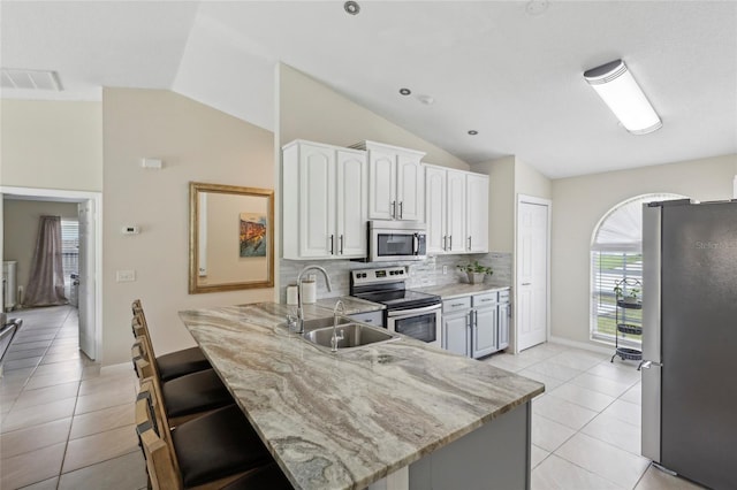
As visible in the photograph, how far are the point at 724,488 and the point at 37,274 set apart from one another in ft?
34.2

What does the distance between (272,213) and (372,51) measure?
9.01ft

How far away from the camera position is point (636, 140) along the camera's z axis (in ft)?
12.3

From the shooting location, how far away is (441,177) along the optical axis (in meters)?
4.25

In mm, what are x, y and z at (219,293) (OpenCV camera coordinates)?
(-1956, 642, 4531)

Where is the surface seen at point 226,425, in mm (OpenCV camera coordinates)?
(-652, 826, 1583)

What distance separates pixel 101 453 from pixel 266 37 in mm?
3471

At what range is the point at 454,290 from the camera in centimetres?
431

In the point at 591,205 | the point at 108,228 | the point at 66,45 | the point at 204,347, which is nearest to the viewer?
the point at 204,347

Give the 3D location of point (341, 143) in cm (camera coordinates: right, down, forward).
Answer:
(-29, -109, 371)

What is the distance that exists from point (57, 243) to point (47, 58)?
19.7 feet

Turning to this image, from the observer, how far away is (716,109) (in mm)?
3025

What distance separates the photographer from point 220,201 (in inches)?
178

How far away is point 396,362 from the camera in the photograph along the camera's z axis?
5.59 ft

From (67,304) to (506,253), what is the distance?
29.3ft

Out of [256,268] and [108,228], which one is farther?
[256,268]

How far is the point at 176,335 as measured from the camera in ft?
13.9

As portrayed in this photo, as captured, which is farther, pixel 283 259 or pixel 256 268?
pixel 256 268

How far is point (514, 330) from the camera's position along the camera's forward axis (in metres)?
4.64

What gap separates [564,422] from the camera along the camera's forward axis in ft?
9.75

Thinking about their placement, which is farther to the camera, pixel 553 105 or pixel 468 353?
pixel 468 353

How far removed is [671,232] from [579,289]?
2.88m

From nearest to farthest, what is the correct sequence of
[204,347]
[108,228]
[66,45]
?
[204,347], [66,45], [108,228]
